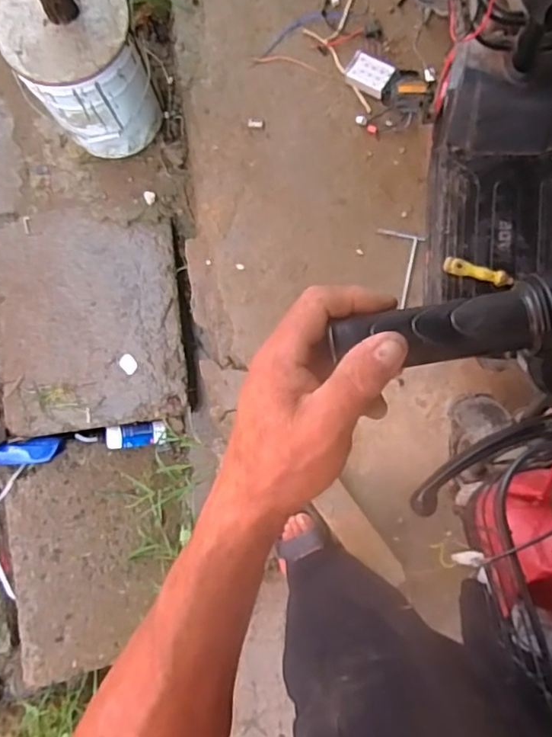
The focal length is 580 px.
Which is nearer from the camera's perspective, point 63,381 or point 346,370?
point 346,370

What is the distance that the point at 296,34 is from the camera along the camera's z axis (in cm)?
138.7

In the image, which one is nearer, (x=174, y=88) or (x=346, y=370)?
(x=346, y=370)

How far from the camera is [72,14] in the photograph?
48.04 inches

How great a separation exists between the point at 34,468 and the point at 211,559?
56.61 inches

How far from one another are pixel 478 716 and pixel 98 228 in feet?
4.816

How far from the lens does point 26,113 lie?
1.627 meters

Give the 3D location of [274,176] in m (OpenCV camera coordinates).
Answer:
(-0.003, -0.467, 1.396)

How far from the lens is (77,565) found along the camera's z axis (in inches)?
64.40

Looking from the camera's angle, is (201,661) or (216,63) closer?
(201,661)

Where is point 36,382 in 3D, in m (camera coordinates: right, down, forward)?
(-0.655, 0.038, 1.608)

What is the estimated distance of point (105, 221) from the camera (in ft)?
5.230

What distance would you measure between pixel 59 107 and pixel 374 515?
1.177 metres

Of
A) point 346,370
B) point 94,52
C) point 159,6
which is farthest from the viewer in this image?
point 159,6

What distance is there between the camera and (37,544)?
1606mm

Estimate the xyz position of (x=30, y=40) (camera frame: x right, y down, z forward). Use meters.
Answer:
(-0.523, -0.699, 1.223)

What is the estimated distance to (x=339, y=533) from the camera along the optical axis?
131.8 centimetres

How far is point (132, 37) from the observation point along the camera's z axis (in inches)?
49.26

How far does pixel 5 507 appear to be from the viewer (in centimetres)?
161.0

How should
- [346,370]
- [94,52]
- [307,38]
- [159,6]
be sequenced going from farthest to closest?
[159,6], [307,38], [94,52], [346,370]

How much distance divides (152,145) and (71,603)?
1273 millimetres

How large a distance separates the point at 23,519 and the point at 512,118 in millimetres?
1506

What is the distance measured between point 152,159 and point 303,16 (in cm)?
53.7
